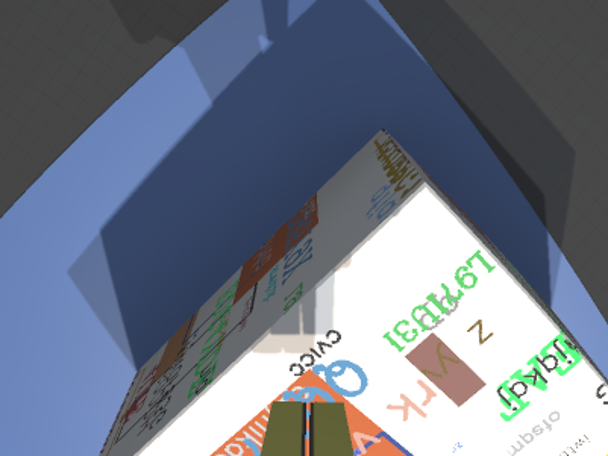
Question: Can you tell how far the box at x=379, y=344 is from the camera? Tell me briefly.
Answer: Somewhere near 16.8 centimetres.

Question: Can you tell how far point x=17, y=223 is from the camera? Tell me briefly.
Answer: Somewhere near 25.6 centimetres.

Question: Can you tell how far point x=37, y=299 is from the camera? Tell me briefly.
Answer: Somewhere near 26.6 centimetres.

